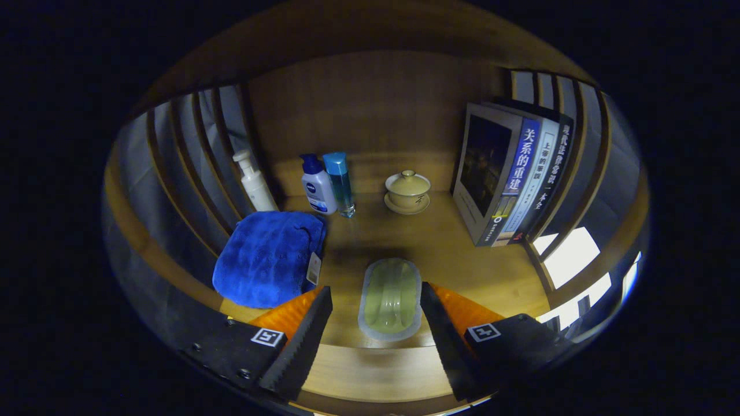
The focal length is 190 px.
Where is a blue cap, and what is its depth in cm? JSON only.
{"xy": [335, 159], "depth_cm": 28.5}
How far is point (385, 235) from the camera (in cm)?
33.8
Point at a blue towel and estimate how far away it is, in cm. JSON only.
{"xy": [261, 269], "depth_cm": 22.1}
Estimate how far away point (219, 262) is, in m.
0.215
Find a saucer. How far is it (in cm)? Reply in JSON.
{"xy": [407, 211], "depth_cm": 36.3}
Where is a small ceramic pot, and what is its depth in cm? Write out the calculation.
Position in the image: (407, 185)
Edges: (387, 188), (428, 191)
Size in the image = √((428 − 387)² + (191 − 188)²) = 41 px
Physical size ≈ 7.6 cm
Distance = focal length × physical size / size in the image = 190 × 7.6 / 41 = 35.2 cm
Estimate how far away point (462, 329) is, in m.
0.072
